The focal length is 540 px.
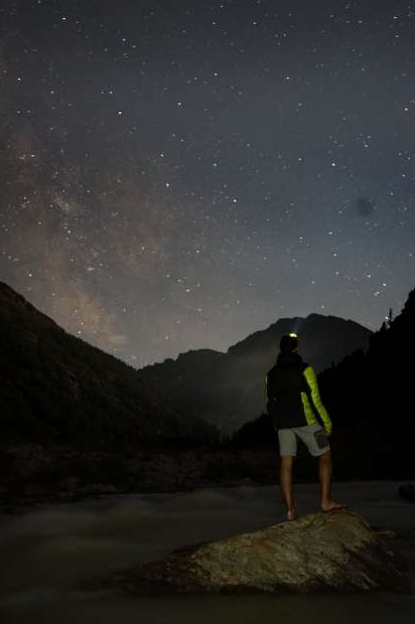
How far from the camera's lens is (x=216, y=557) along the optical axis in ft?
17.7

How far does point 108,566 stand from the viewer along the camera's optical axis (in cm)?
621

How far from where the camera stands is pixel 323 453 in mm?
6701

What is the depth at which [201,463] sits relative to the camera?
19.9 m

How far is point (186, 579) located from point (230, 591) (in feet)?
1.48

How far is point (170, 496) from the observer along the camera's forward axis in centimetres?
1211

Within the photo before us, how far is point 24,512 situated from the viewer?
389 inches

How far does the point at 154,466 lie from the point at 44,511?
870cm

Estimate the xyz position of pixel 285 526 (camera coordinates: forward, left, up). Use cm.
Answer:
(590, -85, -235)

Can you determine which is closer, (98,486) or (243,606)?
(243,606)

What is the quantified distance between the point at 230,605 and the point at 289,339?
3525 millimetres

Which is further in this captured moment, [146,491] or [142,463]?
[142,463]

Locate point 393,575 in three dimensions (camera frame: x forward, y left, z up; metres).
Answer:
(5.25, -1.80, -2.56)

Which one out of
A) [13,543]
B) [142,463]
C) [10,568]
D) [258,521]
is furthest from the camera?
[142,463]

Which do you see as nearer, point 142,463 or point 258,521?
point 258,521

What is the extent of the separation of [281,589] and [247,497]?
752 centimetres

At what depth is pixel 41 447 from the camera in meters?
18.7

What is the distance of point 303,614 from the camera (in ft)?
14.3

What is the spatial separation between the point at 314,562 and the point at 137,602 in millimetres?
1736

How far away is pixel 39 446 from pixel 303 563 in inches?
605

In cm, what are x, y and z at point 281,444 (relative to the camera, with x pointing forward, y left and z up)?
(700, -96, -173)

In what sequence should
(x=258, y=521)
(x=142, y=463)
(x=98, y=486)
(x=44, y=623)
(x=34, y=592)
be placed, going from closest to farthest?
(x=44, y=623) → (x=34, y=592) → (x=258, y=521) → (x=98, y=486) → (x=142, y=463)

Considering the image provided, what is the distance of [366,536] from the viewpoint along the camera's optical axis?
5.76 m
